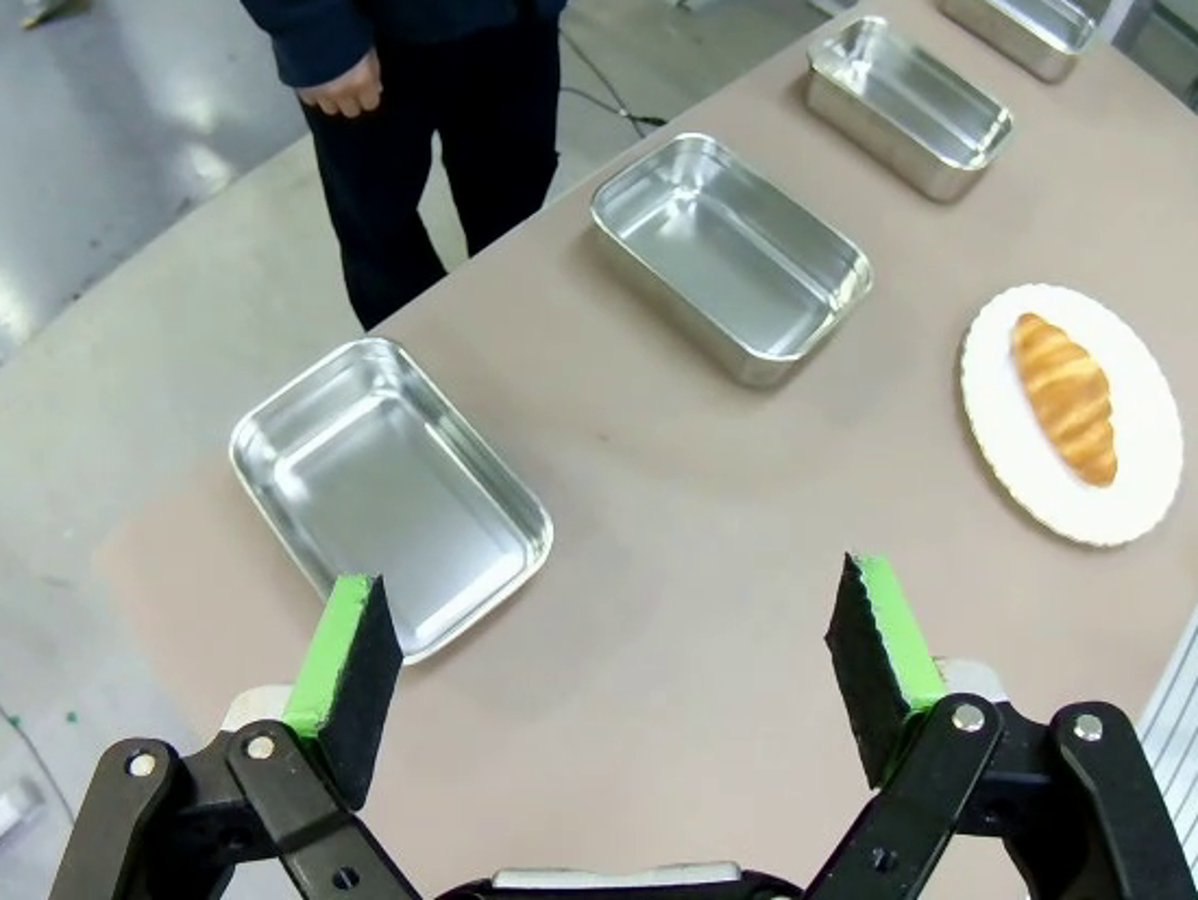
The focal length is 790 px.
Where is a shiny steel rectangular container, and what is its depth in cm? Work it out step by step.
Location: (373, 480)
Opposite edges: (300, 569), (471, 427)
Apparent size = √((471 − 300)² + (569 − 427)²) = 222 px
Physical size ≈ 13.2 cm
Distance = focal length × physical size ÷ apparent size = 790 × 13.2 ÷ 222 = 47.0 cm
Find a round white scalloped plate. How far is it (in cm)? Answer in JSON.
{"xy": [1103, 517], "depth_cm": 47.3}
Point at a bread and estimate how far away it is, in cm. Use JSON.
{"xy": [1064, 382], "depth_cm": 49.7}
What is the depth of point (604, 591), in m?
0.469
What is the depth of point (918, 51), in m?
0.646
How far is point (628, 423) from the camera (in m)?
0.520
